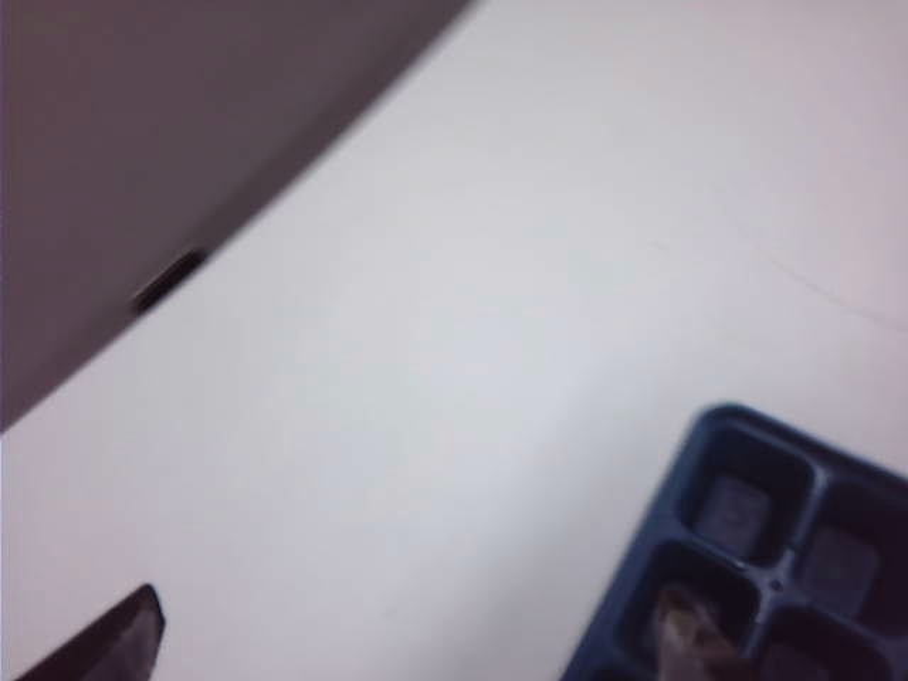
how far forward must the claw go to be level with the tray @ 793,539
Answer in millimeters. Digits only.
56

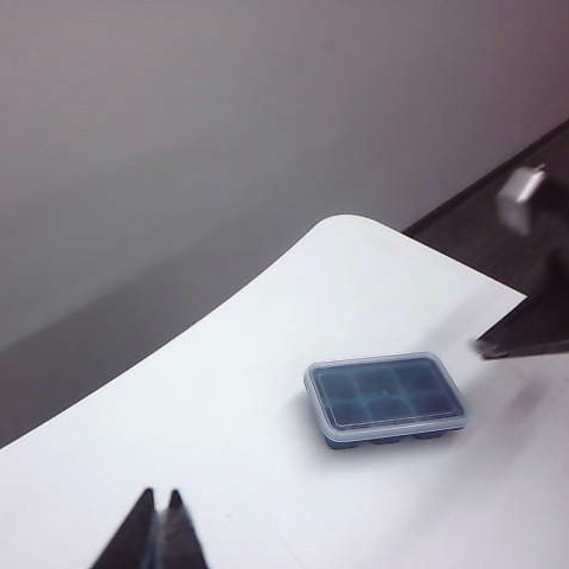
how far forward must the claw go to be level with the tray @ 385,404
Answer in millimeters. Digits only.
249

